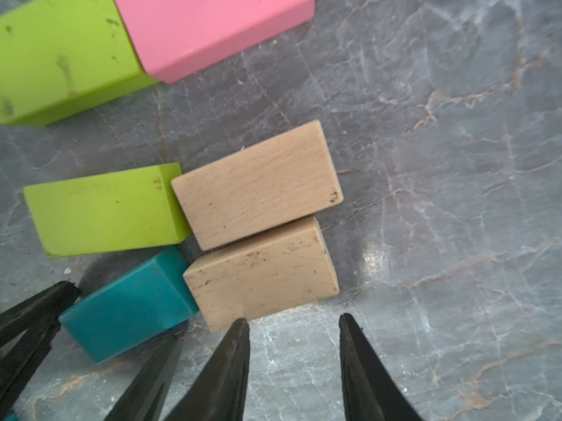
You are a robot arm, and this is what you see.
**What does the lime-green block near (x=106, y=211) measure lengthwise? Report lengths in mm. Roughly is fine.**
63 millimeters

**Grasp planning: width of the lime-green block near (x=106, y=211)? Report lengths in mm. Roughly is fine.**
30 millimeters

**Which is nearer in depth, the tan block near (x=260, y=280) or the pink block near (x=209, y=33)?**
The pink block

